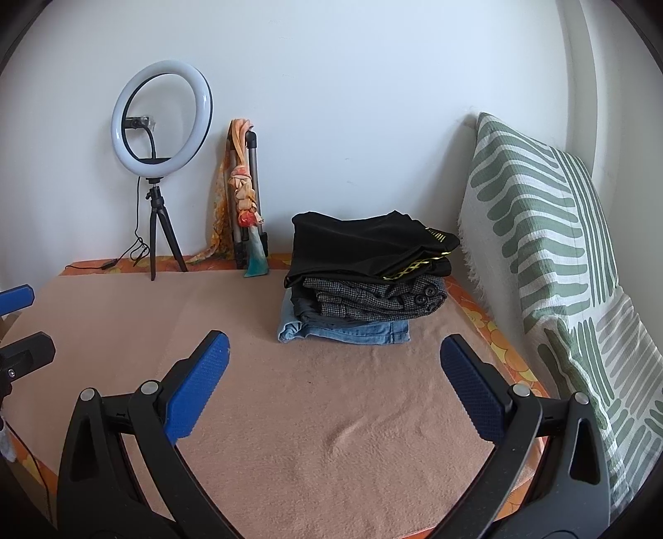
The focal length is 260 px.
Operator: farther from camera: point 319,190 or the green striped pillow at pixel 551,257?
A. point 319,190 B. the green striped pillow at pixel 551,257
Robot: A. point 319,190
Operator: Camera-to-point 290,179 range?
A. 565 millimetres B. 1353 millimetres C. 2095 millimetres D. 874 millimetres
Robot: A. 565 millimetres
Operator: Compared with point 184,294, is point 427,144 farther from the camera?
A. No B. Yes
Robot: B. Yes
